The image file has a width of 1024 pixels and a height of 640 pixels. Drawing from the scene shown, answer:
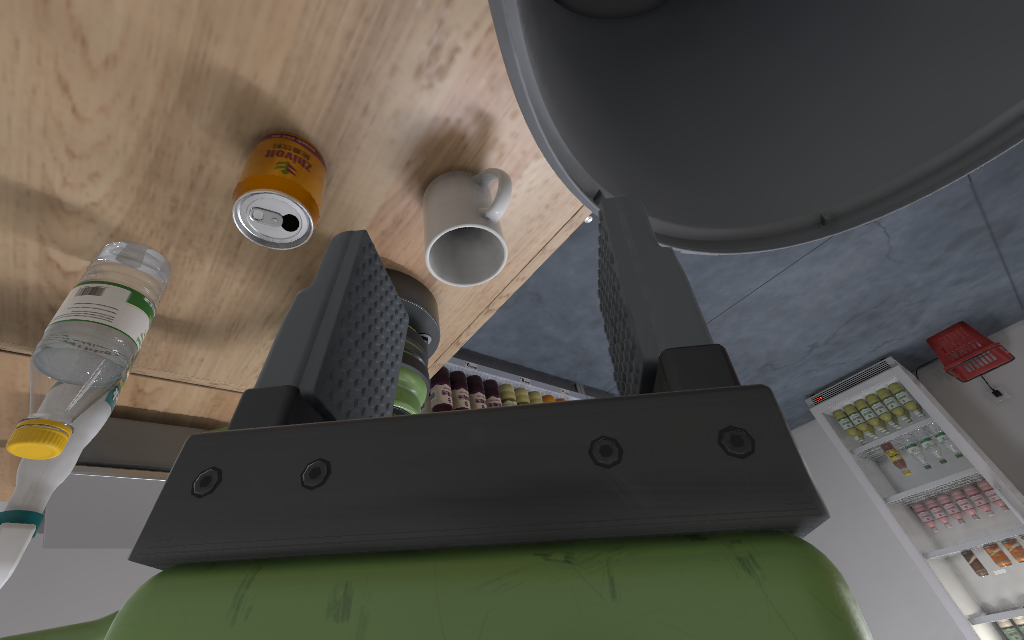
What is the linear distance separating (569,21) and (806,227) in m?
0.239

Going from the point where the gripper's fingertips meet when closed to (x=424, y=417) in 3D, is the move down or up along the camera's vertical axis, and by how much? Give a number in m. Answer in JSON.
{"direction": "down", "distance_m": 0.032}

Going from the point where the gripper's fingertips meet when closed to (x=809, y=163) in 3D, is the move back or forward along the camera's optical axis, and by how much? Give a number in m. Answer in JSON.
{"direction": "forward", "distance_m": 0.120}

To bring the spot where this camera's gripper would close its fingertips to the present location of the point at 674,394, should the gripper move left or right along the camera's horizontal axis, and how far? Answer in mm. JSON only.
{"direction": "right", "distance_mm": 30}

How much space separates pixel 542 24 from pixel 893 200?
22.6 centimetres

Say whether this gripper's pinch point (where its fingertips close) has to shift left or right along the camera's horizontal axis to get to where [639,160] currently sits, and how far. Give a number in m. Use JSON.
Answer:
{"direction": "right", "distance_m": 0.078}

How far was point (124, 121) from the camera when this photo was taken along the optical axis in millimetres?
368

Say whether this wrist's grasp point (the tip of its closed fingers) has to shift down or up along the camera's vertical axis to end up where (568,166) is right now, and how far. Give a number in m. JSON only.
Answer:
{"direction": "up", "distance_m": 0.049}

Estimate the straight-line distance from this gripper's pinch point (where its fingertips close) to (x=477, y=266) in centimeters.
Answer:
33.6

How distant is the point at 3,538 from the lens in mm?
384

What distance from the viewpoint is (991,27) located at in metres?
0.214

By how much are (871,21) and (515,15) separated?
0.824 ft

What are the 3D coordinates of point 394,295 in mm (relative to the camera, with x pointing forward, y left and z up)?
(135, 36, 8)

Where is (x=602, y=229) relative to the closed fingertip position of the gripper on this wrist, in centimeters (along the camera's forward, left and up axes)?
(-1.9, -2.9, 0.7)

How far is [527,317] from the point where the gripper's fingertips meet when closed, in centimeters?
187.1

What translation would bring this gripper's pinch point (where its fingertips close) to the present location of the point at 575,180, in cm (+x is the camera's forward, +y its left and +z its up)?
(6.0, -3.3, 4.5)

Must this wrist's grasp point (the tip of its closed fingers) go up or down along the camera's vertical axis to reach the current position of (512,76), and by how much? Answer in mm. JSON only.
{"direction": "up", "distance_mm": 64}

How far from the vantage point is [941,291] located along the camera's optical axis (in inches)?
96.88

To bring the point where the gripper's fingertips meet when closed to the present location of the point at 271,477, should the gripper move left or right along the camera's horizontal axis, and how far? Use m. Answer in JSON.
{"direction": "left", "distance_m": 0.031}

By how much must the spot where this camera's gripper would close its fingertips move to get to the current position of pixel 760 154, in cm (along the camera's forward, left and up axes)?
(13.4, -15.6, 8.4)
